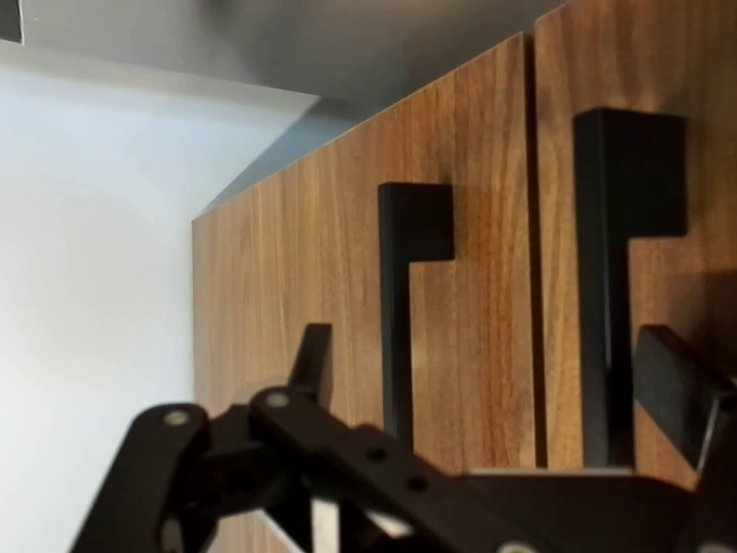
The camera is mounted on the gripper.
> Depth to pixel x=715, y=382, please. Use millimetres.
~125 mm
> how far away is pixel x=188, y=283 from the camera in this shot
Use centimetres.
~73.2 cm
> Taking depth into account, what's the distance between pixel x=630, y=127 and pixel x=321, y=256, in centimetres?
~24.7 cm
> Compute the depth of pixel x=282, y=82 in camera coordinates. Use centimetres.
~67.4 cm
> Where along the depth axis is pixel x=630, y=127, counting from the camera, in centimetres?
~15.2 cm
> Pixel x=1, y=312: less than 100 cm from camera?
yes
